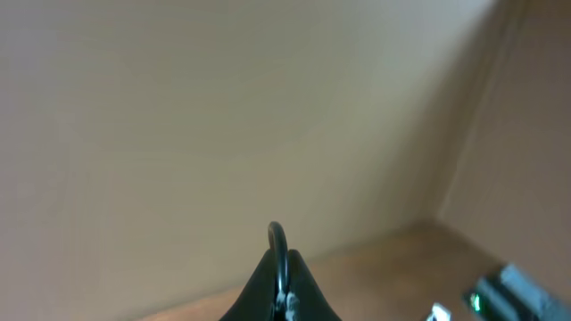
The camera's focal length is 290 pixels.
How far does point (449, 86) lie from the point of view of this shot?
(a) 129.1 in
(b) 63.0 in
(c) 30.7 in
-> c
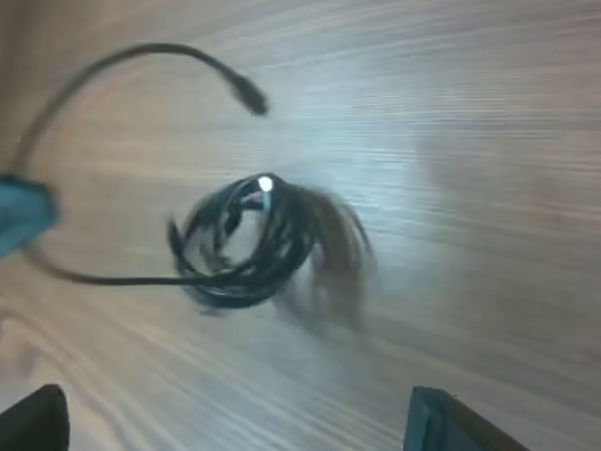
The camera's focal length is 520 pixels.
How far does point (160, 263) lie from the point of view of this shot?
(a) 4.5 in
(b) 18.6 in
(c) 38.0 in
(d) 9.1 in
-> b
